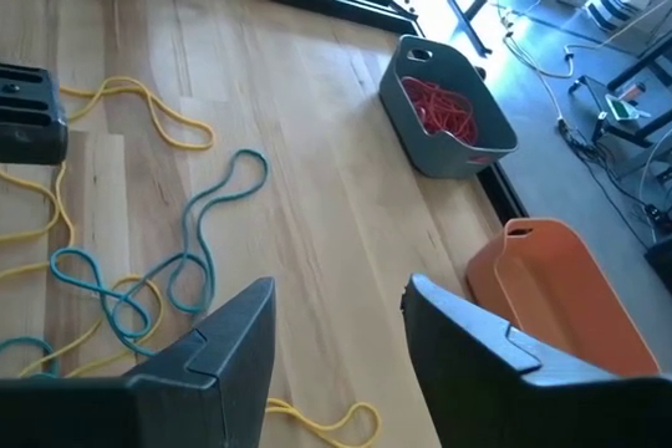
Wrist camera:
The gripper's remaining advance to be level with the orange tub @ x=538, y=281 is 24.4 centimeters.
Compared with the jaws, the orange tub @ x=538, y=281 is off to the right.
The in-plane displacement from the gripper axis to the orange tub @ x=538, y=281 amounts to 21.0 centimeters to the right and 13.1 centimeters down.
